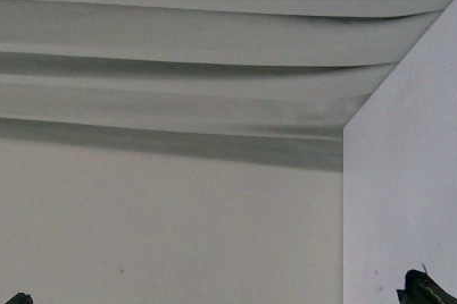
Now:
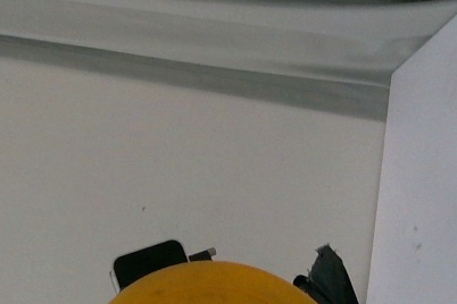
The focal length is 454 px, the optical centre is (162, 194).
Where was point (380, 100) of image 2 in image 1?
[335, 152]
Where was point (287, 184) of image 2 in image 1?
[256, 237]
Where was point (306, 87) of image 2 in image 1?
[266, 145]
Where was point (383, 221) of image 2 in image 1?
[349, 266]
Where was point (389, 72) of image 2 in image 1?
[340, 126]
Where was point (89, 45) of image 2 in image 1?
[61, 121]
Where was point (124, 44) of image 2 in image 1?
[94, 118]
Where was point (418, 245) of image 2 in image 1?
[381, 288]
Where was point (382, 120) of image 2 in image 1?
[339, 171]
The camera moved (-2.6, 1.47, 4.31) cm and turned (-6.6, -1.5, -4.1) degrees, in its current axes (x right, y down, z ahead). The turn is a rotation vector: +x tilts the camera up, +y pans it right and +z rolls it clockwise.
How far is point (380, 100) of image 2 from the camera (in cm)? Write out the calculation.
Same point in image 1: (335, 152)
Lens distortion: small
Without the rotation = (335, 152) rotated by (6.6, 1.5, 4.1) degrees = (356, 111)
Shift in x = 356 - 380 = -24 px
Pixels from centre = 356 - 162 = 194 px
Depth = (focal length * move right - pixels from centre * move ahead) / shift = (454 * (-2.6) - 194 * 4.31) / (-24) = (-1180.4 - 836.14) / (-24) = -2016.54 / (-24) = 84.0 cm
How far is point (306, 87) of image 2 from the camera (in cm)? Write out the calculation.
Same point in image 1: (266, 145)
Lens distortion: small
Without the rotation = (266, 145) rotated by (6.6, 1.5, 4.1) degrees = (286, 99)
Shift in x = 286 - 306 = -20 px
Pixels from centre = 286 - 162 = 124 px
Depth = (focal length * move right - pixels from centre * move ahead) / shift = (454 * (-2.6) - 124 * 4.31) / (-20) = (-1180.4 - 534.44) / (-20) = -1714.84 / (-20) = 85.7 cm
